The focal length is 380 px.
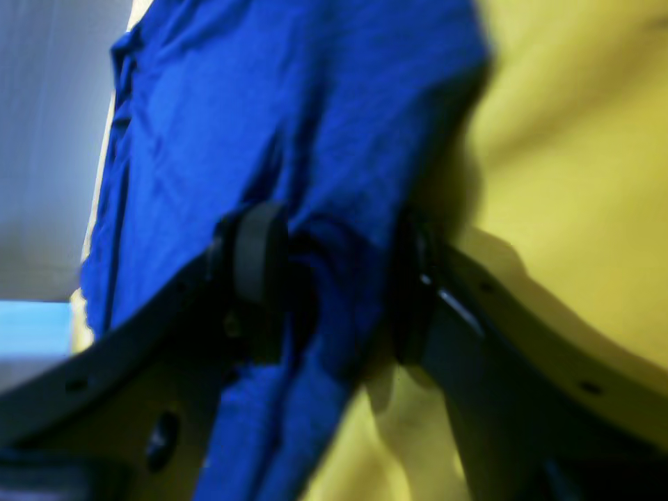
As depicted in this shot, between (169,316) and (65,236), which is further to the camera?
(65,236)

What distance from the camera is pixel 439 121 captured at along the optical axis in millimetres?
99

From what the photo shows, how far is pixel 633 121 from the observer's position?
3.23 inches

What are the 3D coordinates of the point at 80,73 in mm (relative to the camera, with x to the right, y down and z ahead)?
(-388, -272, 605)

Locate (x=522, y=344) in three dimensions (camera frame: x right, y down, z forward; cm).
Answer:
(3.1, 1.5, 6.1)

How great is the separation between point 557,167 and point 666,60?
0.097ft

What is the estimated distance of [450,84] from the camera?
98 millimetres

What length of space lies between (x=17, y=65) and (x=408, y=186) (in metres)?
0.72

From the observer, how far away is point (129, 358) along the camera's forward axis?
0.07 meters

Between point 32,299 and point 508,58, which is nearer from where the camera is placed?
point 508,58

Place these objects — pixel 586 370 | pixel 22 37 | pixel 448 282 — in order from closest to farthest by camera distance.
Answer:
pixel 586 370 → pixel 448 282 → pixel 22 37

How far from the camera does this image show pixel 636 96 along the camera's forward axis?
0.08m

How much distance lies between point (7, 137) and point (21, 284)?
0.28 m

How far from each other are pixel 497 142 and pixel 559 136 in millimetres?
15

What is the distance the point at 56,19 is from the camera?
1.865 feet

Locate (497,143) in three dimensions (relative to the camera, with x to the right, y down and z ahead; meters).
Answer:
(0.045, -0.029, 0.101)

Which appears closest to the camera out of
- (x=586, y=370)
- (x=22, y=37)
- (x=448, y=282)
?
(x=586, y=370)

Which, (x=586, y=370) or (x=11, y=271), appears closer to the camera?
(x=586, y=370)

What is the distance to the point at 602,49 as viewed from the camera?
0.08 m

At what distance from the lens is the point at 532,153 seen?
0.318 feet

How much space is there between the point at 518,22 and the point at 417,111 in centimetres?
3.7

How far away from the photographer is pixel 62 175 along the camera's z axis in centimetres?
66.7
